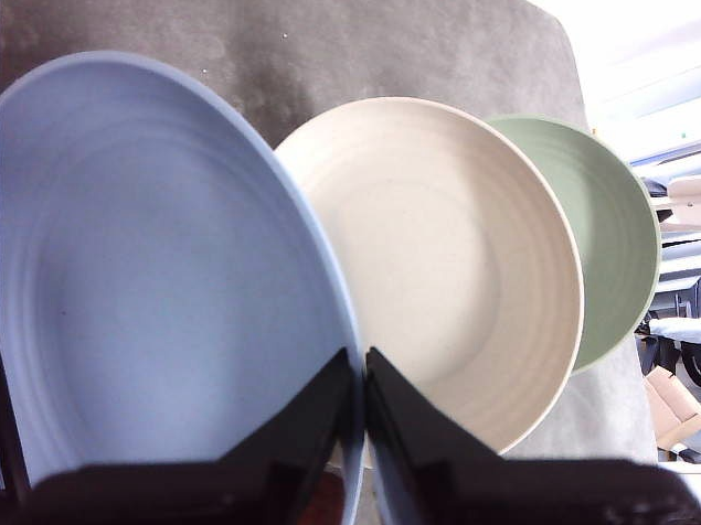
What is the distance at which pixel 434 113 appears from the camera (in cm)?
24.2

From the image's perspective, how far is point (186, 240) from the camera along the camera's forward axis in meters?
0.17

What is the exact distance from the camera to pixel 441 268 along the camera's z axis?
0.904 ft

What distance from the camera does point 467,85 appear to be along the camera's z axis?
1.897 ft

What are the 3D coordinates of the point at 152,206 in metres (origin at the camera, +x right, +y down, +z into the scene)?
(-0.065, -0.018, 0.167)

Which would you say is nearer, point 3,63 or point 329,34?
point 3,63

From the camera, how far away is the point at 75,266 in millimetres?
185

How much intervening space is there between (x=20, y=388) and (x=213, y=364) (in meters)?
0.08

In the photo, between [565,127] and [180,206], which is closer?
[180,206]

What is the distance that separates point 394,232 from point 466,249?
0.04m

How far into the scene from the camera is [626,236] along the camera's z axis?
33.3 centimetres

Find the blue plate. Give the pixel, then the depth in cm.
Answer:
(163, 285), 17.2 cm

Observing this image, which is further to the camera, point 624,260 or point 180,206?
point 624,260

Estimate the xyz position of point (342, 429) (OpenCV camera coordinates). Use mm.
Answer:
(-2, 36, 109)

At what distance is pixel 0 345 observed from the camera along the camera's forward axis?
190 mm

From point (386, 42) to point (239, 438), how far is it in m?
0.42

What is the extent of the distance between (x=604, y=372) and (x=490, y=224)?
0.58m

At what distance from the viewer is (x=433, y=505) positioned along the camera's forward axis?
0.200 ft
